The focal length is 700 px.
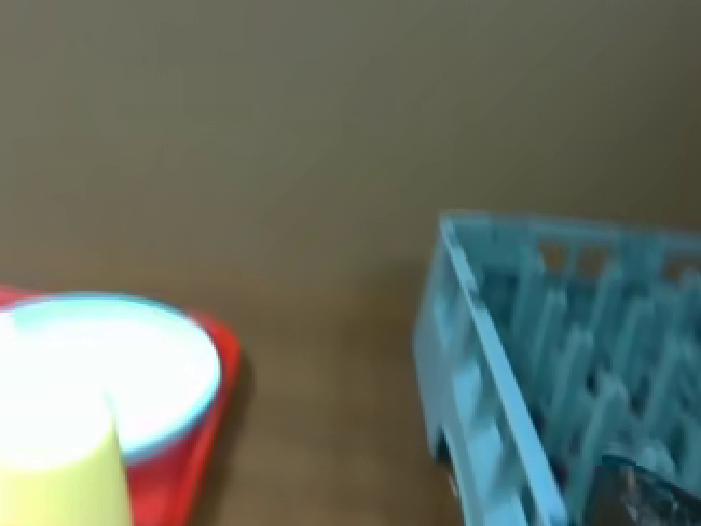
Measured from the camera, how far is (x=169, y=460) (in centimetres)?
40.2

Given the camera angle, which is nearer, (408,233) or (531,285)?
(531,285)

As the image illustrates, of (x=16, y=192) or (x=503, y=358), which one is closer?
(x=503, y=358)

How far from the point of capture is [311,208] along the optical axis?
629mm

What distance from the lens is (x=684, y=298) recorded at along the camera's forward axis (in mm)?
509

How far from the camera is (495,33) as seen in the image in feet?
1.861

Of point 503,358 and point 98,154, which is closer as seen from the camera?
point 503,358

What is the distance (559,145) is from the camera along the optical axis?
0.602 meters

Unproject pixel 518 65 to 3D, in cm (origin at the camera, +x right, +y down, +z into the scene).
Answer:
(13.2, -15.8, 57.7)

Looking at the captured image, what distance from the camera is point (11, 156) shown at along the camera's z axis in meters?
0.617

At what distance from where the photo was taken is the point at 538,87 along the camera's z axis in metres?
0.583

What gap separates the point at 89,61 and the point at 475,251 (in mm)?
364

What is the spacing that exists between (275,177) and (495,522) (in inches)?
14.87

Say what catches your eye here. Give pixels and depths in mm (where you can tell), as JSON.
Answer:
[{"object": "rack", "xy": [689, 382]}, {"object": "yellow cup", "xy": [61, 471], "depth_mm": 272}]

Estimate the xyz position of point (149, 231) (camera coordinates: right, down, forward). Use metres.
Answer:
(-0.190, -0.029, 0.642)

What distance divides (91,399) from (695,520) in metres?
0.272

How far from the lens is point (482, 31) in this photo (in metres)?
0.568

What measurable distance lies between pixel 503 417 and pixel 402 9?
0.347m
